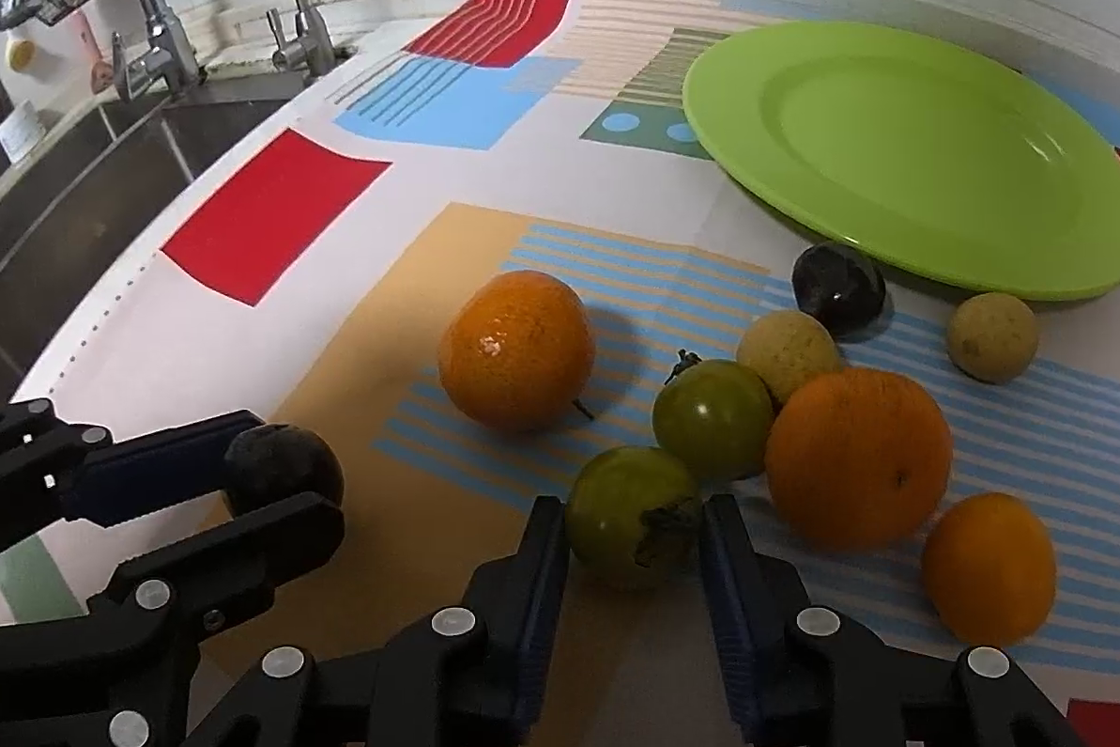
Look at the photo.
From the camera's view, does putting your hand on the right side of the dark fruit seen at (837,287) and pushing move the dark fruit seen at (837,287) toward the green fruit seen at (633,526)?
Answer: yes
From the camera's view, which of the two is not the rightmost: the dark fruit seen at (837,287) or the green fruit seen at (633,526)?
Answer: the green fruit
